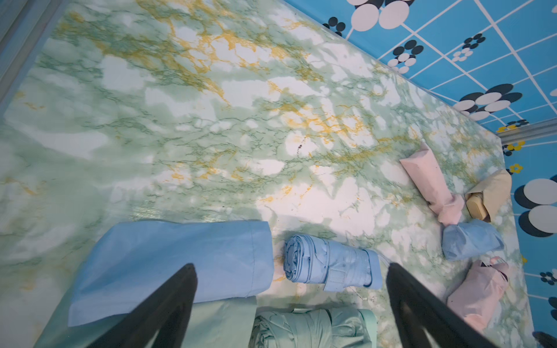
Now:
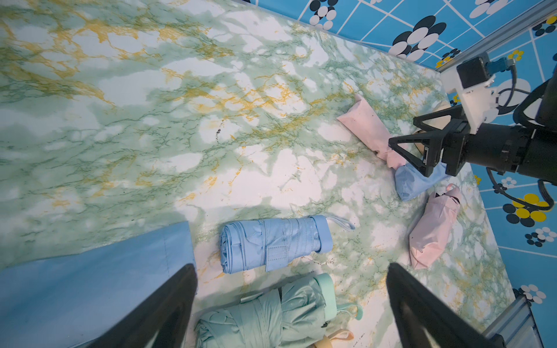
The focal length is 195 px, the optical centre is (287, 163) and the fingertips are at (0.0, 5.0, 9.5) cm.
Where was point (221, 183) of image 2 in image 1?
[294, 194]
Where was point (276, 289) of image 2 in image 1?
[324, 310]
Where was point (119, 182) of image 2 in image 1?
[220, 171]
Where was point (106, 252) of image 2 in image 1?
[205, 229]
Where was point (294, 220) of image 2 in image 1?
[352, 249]
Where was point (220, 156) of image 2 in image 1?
[297, 169]
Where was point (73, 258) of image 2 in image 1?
[182, 227]
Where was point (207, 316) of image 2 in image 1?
[267, 315]
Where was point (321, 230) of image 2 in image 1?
[373, 266]
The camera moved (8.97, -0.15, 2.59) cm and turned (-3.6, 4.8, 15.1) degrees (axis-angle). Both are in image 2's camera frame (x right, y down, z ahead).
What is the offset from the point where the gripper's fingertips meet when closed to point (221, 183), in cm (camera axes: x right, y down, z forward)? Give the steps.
Match in image 1: (294, 194)
Lens distortion: small
With the camera's turn undone = (294, 194) rotated by (3.6, -4.8, -15.1) degrees = (284, 181)
Disparity in x = 284 - 221 = 63 px
Pixels from centre = 284 - 287 = -3 px
Depth = (focal length · move right - pixels from centre · move ahead) / disparity = (195 · 8.97 - (-3) · 2.59) / 63 = (1749.15 - (-7.77)) / 63 = 1756.92 / 63 = 27.9 cm
Right of the camera ≈ -9.5 cm
Down from the camera ≈ 2.6 cm
Offset = (right, down, depth) - fingertips = (-9.5, 2.6, 27.9) - (0.0, 5.0, 9.5) = (-9.5, -2.4, 18.4) cm
Would the fingertips close on that exact spot? no
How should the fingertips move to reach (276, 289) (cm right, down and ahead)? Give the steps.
Match in image 1: (324, 310)
Lens distortion: small
With the camera's turn undone = (324, 310) rotated by (3.6, -4.8, -15.1) degrees = (339, 278)
Disparity in x = 339 - 276 = 63 px
Pixels from centre = 339 - 287 = 52 px
Depth = (focal length · move right - pixels from centre · move ahead) / disparity = (195 · 8.97 - 52 · 2.59) / 63 = (1749.15 - 134.68) / 63 = 1614.47 / 63 = 25.6 cm
Right of the camera ≈ -1.4 cm
Down from the camera ≈ 15.4 cm
Offset = (right, down, depth) - fingertips = (-1.4, 15.4, 25.6) - (0.0, 5.0, 9.5) = (-1.4, 10.4, 16.1) cm
Would the fingertips close on that exact spot? no
